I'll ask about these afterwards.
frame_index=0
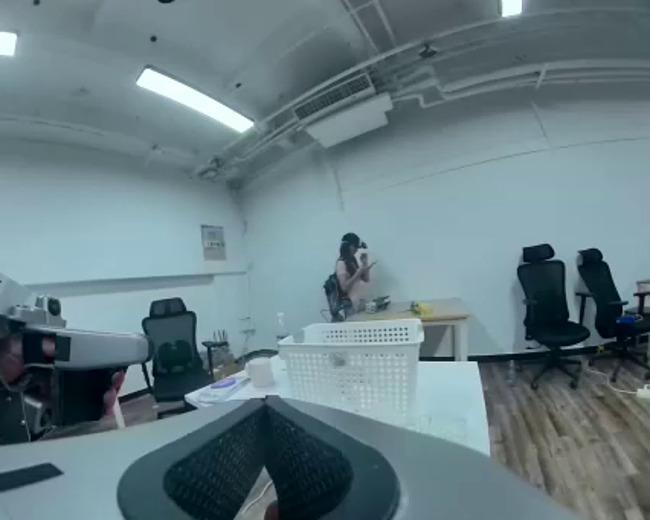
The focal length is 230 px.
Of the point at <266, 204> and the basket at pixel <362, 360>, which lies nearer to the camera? the basket at pixel <362, 360>
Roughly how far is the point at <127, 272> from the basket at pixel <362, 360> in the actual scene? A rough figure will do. roughly 2.8 m
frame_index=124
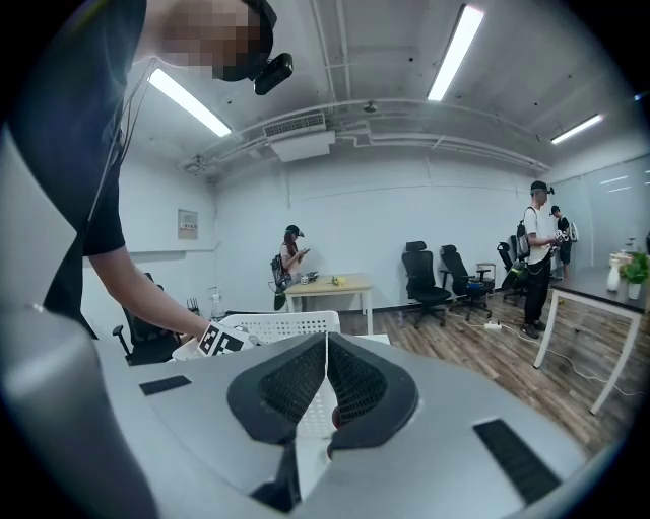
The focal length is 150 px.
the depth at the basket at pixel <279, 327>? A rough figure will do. roughly 0.4 m
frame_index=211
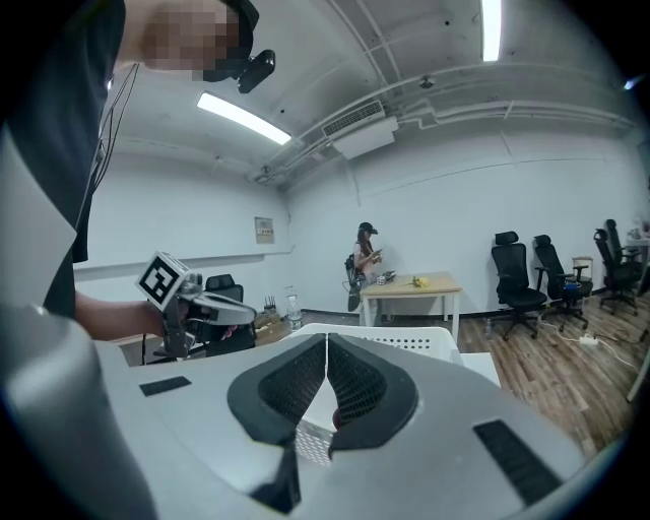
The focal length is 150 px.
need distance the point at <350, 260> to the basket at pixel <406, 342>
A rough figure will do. roughly 1.8 m
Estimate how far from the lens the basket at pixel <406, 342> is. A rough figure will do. roughly 0.3 m
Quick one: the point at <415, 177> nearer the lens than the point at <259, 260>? yes
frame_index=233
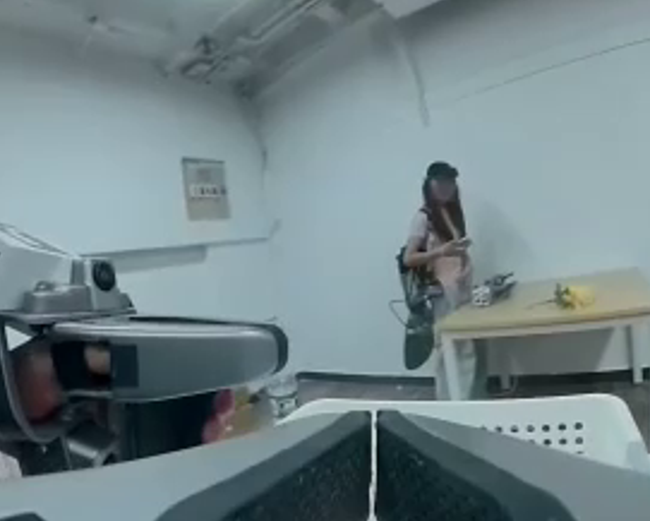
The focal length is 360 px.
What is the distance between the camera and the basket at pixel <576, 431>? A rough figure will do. roughly 0.3 m
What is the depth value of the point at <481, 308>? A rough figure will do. roughly 1.8 m
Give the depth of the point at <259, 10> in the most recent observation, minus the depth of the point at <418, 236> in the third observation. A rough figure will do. 0.5 m
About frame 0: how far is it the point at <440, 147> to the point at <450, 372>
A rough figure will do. roughly 2.7 m
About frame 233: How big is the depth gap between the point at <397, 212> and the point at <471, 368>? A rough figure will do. roughly 0.8 m
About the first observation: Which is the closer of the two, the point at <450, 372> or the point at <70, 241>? the point at <450, 372>
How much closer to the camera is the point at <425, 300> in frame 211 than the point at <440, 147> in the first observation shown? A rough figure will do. 0.5 m
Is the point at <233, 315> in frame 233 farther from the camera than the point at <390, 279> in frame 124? yes
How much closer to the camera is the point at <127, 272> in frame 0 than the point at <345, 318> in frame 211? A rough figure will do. 0.8 m
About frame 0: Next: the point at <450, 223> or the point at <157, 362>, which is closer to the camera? the point at <157, 362>
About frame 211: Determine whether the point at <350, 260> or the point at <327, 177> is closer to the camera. the point at <350, 260>
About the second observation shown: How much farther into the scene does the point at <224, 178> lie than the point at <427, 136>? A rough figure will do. roughly 1.2 m
